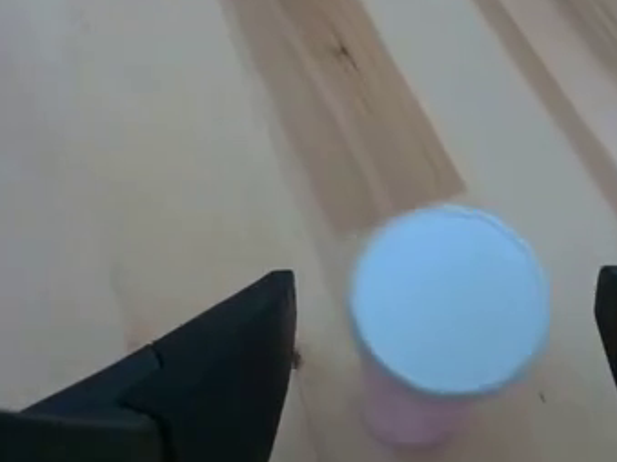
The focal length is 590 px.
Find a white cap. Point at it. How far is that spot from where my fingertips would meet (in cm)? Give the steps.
Where the fingertips would meet: at (446, 296), depth ≈ 11.0 cm
White cap: at (448, 295), depth ≈ 7.8 cm
Forward = object depth - fingertip depth = 7.8 - 11.0 = -3.2 cm
Right of the fingertips ≈ -0.3 cm
Down from the fingertips ≈ -0.5 cm
Total distance = √(forward² + right² + down²) = √((-3.2)² + (-0.3)² + (-0.5)²) = 3.3 cm
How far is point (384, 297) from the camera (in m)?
0.078
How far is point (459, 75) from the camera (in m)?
0.179
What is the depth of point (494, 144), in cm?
16.7
